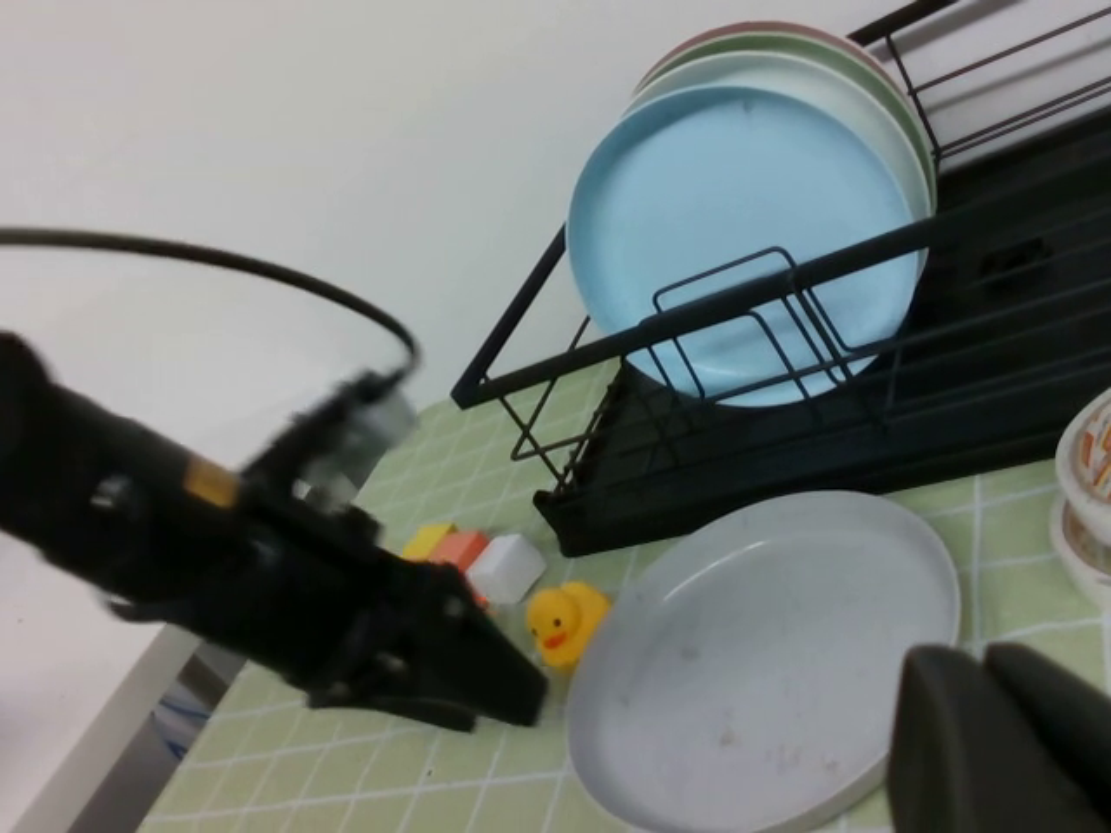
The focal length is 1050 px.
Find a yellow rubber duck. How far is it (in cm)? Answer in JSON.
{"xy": [565, 615], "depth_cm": 54.1}
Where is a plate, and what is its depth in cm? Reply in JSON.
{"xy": [731, 707], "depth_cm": 46.6}
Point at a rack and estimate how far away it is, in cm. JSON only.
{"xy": [1000, 351], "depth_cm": 50.8}
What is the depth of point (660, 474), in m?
0.579
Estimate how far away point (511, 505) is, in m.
0.699
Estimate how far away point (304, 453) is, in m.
0.444
